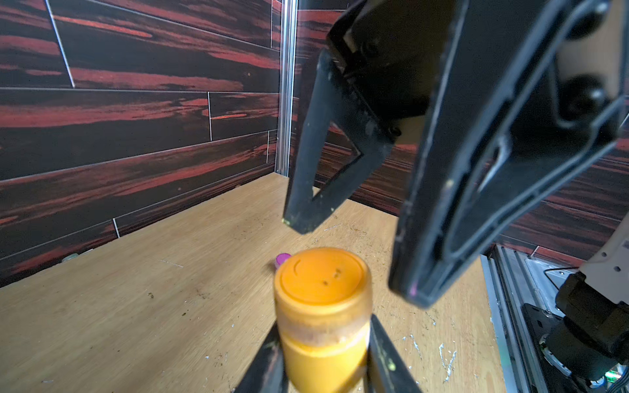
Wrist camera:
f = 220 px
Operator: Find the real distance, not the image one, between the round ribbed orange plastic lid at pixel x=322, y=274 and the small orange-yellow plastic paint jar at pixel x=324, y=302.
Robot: 1.0 cm.
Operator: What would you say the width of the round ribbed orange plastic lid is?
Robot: 2.9 cm.
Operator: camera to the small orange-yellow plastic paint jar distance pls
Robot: 6.4 cm.
